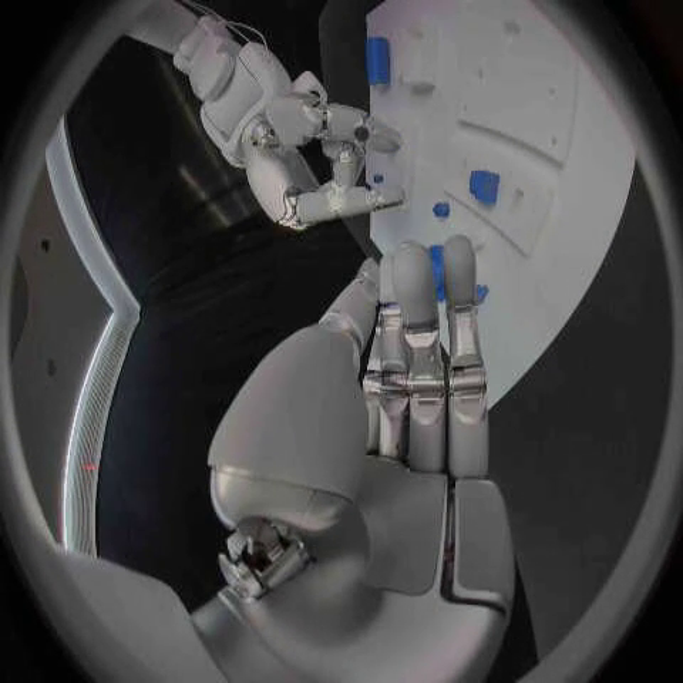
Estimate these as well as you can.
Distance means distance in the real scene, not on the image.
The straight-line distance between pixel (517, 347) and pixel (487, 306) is 1.9 inches.
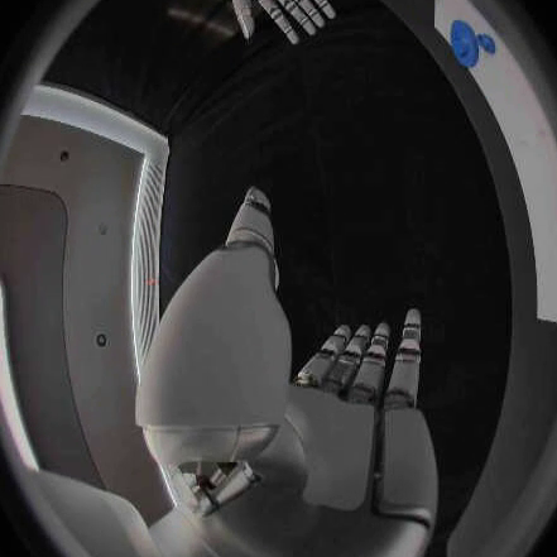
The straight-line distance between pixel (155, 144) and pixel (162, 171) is 10.2 inches.
